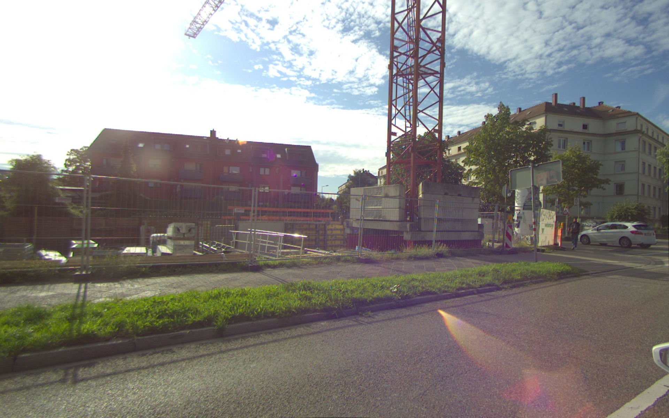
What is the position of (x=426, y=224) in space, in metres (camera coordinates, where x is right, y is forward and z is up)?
(3.91, 15.01, -0.53)

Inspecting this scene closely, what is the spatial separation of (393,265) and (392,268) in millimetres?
286

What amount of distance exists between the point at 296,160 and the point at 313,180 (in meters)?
5.53

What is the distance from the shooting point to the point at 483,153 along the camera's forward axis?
24071mm

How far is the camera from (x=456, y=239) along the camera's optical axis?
17.5m

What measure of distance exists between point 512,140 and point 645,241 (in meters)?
9.81

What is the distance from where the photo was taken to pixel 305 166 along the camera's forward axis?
5982cm

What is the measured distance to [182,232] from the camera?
35.4 feet

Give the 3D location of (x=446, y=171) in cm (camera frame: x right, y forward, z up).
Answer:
(1113, 3478, 394)

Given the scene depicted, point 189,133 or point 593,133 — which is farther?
point 189,133

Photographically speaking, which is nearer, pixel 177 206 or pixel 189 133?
pixel 177 206

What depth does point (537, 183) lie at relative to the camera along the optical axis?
1118 cm

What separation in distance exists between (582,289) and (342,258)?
19.6 feet

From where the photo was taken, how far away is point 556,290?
7.45 m

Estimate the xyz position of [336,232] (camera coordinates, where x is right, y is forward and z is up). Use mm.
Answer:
(-41, 21277, -1229)

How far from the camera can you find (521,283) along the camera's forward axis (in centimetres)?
815

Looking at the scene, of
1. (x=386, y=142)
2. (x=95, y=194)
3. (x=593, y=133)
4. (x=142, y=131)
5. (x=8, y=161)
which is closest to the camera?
(x=386, y=142)

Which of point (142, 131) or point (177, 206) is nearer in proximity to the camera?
point (177, 206)

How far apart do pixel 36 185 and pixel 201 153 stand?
74.9 ft

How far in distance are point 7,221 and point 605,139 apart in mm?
73435

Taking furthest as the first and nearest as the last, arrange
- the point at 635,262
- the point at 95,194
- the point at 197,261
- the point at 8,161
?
the point at 95,194, the point at 8,161, the point at 635,262, the point at 197,261

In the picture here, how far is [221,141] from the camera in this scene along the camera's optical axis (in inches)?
2191

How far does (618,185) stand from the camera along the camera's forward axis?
52845 mm
